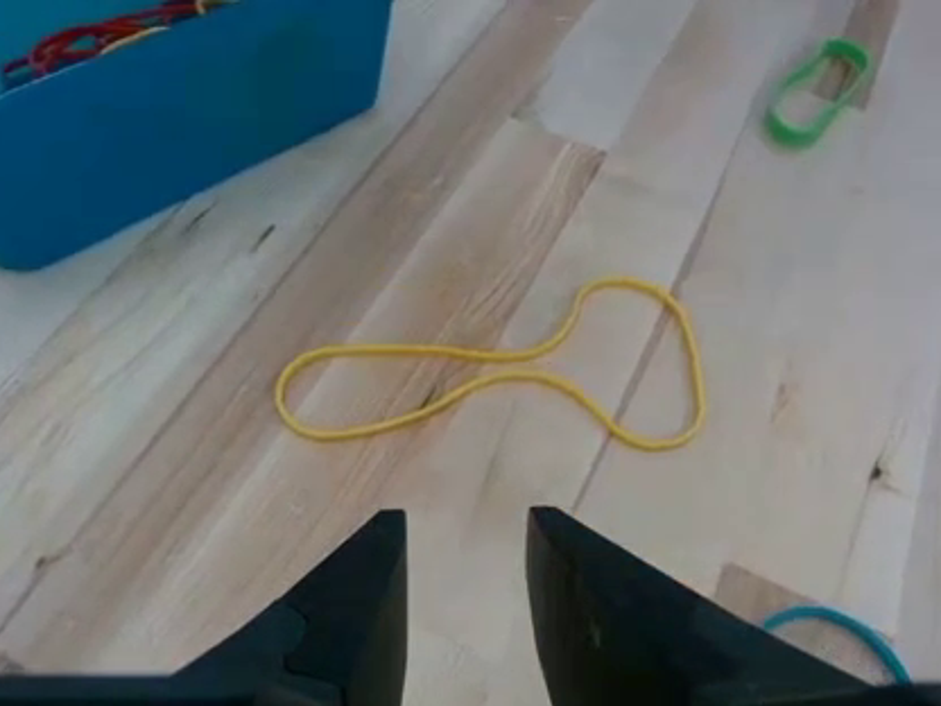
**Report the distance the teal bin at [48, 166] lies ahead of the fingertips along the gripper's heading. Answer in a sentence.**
Moving straight along its axis, the tool tip reaches the level of the teal bin at [48, 166] after 6 inches.

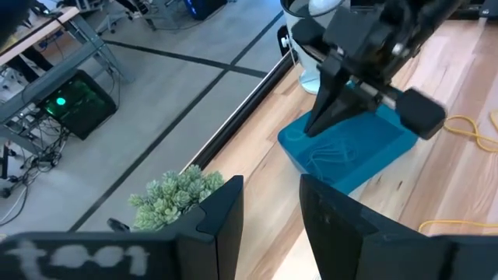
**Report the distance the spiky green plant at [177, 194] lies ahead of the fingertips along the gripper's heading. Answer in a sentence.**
Moving straight along its axis, the tool tip reaches the level of the spiky green plant at [177, 194] after 7 inches.

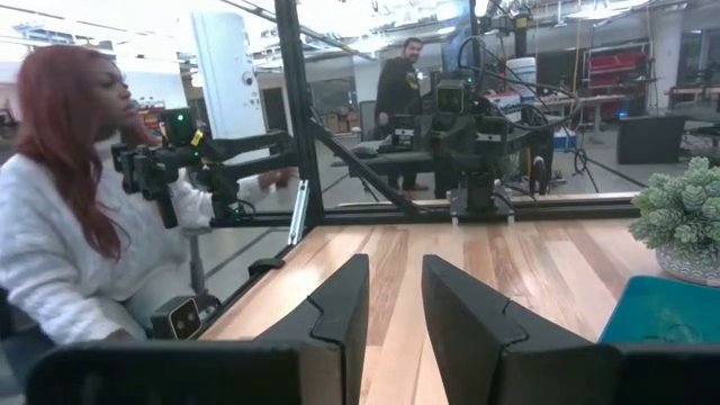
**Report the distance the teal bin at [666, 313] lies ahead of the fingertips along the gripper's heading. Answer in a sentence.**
Moving straight along its axis, the tool tip reaches the level of the teal bin at [666, 313] after 7 inches.

